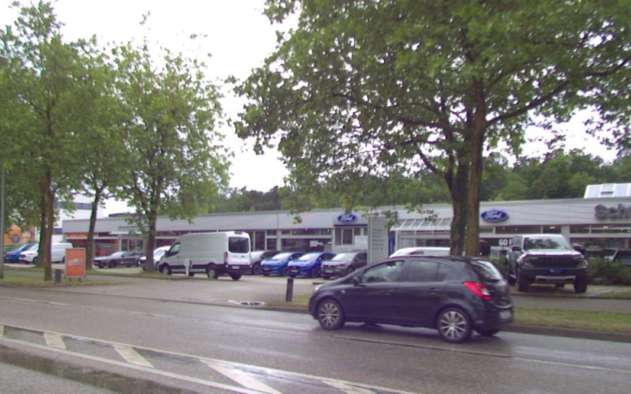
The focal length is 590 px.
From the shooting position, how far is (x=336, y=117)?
17.7 metres

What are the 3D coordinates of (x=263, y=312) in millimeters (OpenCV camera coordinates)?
(-1348, 2891, 15006)

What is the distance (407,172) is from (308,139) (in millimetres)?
3318

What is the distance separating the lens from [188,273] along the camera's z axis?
1245 inches

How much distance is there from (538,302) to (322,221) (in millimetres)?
32478

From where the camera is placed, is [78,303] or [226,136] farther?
[226,136]

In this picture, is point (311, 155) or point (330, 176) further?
point (330, 176)

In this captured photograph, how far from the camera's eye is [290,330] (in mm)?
11049

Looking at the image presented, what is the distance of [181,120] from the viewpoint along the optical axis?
94.5 ft

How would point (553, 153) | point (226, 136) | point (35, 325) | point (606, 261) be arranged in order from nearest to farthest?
1. point (35, 325)
2. point (553, 153)
3. point (606, 261)
4. point (226, 136)

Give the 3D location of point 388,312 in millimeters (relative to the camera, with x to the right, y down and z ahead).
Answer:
(1308, 2028, 10564)

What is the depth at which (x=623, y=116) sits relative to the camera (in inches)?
838

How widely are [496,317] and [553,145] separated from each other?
14.3 meters

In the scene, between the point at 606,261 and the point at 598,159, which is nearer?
the point at 598,159

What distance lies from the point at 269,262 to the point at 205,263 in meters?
6.92

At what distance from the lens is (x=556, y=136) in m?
21.5

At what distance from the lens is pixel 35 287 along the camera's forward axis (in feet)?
77.5

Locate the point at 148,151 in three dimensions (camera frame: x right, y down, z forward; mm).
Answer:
(-9107, -2393, 31879)

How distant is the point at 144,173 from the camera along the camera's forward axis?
31.4 m

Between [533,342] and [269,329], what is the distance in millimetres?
4608

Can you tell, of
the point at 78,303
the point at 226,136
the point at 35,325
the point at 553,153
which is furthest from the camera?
the point at 226,136

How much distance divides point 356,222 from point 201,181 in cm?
1230

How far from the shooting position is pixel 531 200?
33314 millimetres
